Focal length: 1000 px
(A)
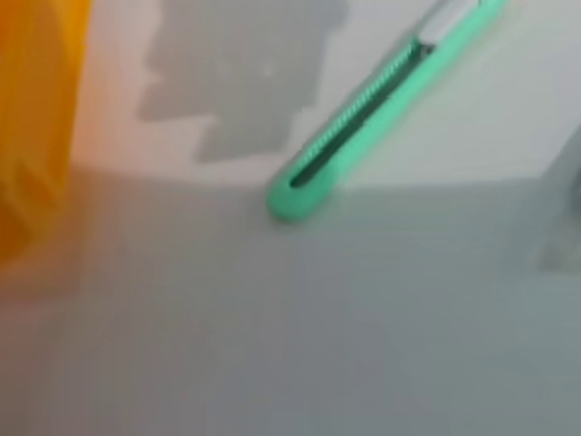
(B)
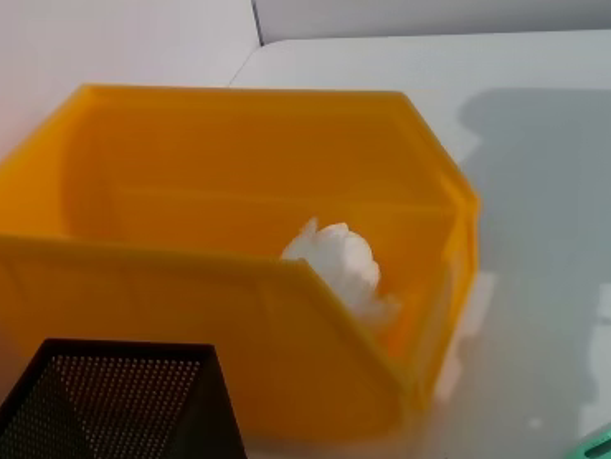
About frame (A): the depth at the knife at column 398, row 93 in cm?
33.2

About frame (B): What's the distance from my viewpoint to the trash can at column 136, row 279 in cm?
42.1

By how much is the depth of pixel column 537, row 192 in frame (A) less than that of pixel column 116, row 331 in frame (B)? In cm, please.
14.5

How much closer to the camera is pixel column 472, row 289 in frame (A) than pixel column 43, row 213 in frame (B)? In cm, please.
21.7

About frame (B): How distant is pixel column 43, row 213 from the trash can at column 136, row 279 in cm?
10.9

